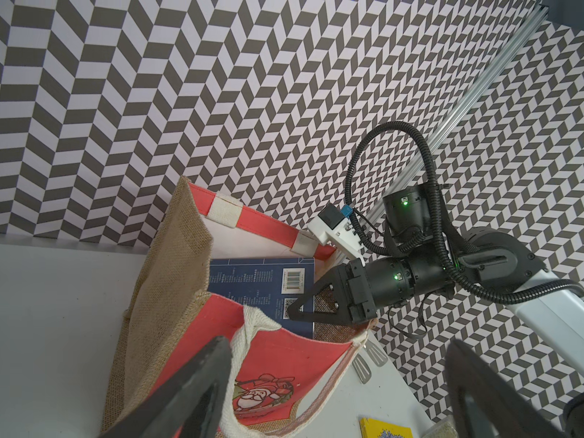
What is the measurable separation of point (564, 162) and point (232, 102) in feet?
2.653

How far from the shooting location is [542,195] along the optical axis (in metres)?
0.592

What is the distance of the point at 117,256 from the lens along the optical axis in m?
0.480

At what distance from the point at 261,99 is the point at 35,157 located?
1.089ft

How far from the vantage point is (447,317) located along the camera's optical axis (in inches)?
27.49

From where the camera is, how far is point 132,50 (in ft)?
1.105

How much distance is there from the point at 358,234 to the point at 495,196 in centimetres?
60.7

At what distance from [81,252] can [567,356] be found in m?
0.688

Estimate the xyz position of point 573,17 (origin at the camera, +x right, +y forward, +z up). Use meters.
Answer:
(0.742, 0.593, 0.499)

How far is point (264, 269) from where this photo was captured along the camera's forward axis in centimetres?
34.2

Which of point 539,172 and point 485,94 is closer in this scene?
point 539,172

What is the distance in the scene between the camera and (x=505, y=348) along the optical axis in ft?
1.970

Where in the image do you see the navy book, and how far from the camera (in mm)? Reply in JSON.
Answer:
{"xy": [254, 281], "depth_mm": 334}

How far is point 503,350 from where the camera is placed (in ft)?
1.977

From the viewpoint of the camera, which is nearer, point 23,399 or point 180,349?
point 180,349

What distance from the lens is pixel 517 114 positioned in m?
0.655

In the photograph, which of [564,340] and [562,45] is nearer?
[564,340]

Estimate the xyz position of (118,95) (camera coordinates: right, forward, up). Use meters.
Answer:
(-0.241, 0.362, 0.162)
